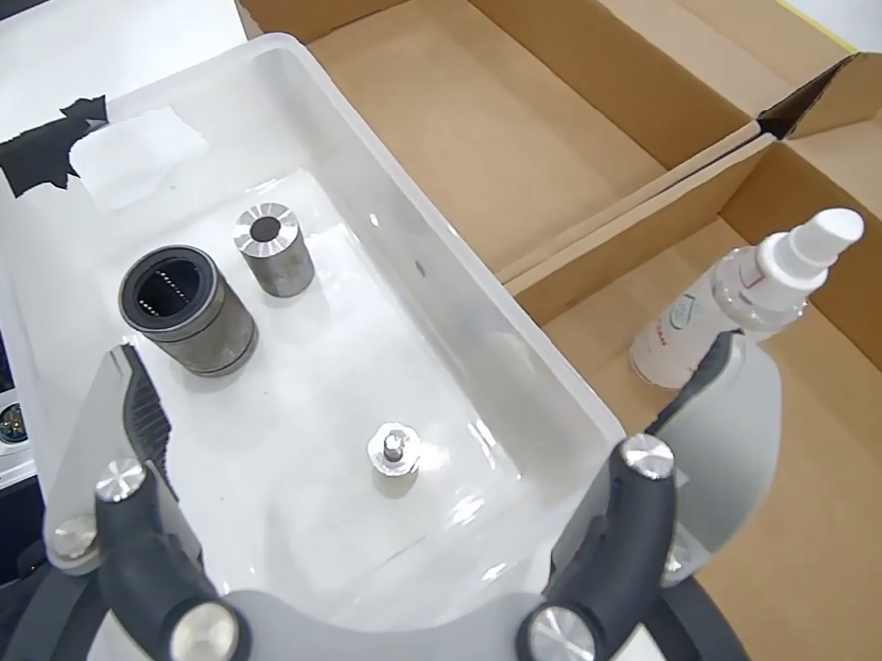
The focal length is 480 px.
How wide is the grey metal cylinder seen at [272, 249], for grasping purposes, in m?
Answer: I'd put it at 0.035 metres.
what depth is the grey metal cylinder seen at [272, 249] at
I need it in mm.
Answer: It's 269 millimetres away.
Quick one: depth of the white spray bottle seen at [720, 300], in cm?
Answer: Close to 19.5 centimetres.
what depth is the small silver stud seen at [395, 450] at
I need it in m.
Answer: Close to 0.219 metres.
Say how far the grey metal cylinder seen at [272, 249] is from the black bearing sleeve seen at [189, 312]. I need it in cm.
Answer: I get 6.0 centimetres.
